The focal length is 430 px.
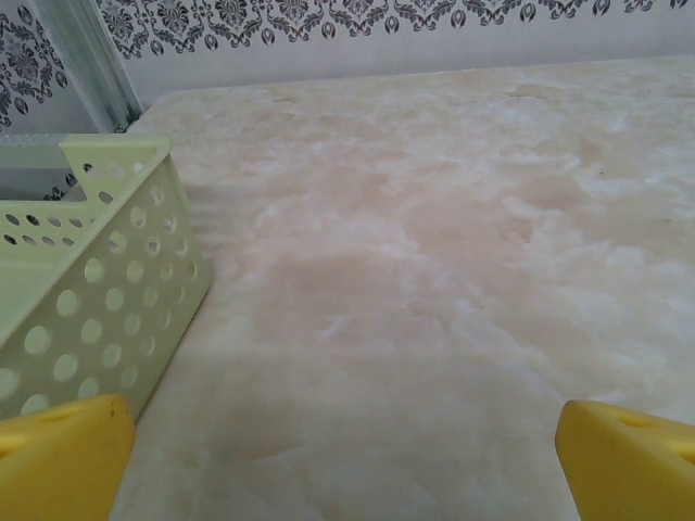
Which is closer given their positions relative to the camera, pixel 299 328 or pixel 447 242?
pixel 299 328

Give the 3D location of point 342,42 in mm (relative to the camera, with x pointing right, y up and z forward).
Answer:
(2, 213, 410)

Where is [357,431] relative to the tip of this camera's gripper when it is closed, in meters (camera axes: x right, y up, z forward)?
(0.006, -0.032, 0.075)

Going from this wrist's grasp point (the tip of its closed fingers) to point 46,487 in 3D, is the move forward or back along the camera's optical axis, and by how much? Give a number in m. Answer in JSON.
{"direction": "back", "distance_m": 0.024}

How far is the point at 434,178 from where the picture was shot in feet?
0.930

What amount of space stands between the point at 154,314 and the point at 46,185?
0.304 m

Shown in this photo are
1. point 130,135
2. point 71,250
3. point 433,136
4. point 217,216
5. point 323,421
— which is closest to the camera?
point 71,250

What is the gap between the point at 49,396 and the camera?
133 millimetres

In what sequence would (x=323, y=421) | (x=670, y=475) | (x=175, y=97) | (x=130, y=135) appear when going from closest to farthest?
(x=670, y=475) → (x=323, y=421) → (x=130, y=135) → (x=175, y=97)

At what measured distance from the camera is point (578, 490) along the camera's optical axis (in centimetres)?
8.7

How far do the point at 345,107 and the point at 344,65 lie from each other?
78 mm

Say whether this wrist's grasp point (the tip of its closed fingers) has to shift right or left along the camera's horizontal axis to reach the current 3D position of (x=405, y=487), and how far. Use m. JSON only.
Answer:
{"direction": "right", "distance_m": 0.023}

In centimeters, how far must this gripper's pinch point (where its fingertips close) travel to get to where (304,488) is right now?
8.0

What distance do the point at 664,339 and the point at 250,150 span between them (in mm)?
294

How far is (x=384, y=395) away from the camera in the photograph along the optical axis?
0.178 m

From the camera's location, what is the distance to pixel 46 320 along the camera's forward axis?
0.127 metres

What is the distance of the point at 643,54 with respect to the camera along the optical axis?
382 millimetres

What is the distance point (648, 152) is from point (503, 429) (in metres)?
0.225

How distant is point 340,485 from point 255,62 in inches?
16.09

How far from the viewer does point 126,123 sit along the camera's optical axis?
0.467m

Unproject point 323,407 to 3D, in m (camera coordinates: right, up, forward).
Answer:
(-0.007, -0.060, 0.178)

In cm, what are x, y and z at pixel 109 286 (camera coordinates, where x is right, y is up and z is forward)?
(-8.4, -0.8, 15.4)

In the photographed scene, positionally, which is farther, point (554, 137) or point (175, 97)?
point (175, 97)

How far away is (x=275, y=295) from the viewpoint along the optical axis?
22.6 centimetres

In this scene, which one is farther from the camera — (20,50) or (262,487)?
(20,50)

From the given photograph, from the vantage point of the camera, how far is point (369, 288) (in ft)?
0.729
